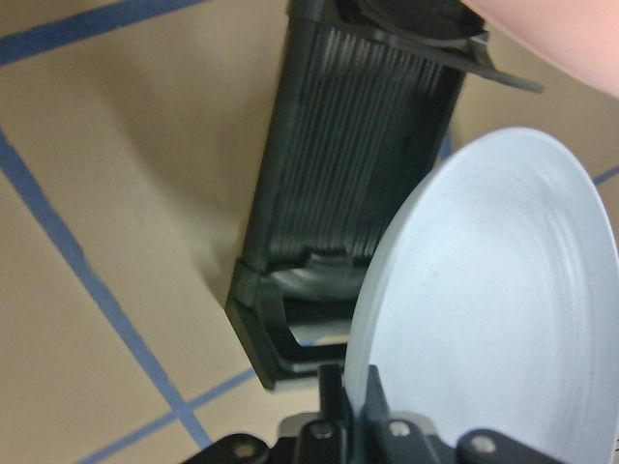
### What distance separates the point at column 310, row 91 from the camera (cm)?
23 cm

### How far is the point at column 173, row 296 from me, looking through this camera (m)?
0.26 m

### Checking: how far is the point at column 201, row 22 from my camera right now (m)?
0.21 m

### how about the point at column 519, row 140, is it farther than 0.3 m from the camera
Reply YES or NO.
NO

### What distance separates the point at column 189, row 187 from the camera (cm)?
24 cm

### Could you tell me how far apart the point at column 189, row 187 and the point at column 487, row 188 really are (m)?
0.15 m

